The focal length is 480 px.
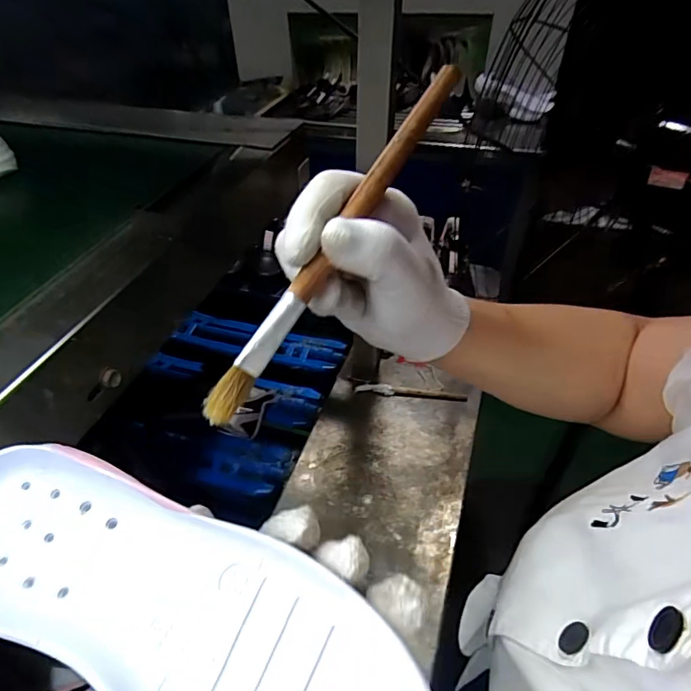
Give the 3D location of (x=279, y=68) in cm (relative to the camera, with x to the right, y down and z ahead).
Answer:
(-31.6, -128.2, 229.9)

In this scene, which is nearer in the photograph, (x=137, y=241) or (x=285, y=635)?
(x=285, y=635)

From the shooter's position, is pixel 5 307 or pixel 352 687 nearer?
pixel 352 687

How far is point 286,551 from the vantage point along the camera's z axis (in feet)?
0.671

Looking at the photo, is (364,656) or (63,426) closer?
(364,656)

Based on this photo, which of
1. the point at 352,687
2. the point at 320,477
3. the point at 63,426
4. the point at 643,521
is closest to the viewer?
the point at 352,687

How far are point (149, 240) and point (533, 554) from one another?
381 millimetres

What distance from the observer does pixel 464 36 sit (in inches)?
77.52

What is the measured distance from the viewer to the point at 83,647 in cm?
18.0

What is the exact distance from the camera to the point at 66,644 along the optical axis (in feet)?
0.591

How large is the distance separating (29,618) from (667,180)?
783 millimetres

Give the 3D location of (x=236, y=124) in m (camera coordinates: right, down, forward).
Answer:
(-0.144, -0.285, 0.634)

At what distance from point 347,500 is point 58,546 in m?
0.470

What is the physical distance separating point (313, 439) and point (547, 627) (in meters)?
0.501

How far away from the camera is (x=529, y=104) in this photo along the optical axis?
1750 mm

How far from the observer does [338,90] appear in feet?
7.066

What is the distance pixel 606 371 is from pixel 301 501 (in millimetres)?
433

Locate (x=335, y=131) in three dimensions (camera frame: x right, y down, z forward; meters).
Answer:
(-0.045, -0.814, 1.890)

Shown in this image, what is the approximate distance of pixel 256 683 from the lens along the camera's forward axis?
7.16 inches

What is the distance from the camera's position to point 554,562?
279 mm

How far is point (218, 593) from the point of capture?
202 mm

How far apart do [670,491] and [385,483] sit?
0.450m

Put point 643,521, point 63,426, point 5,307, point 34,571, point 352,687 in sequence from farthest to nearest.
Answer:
point 5,307 > point 63,426 > point 643,521 > point 34,571 > point 352,687
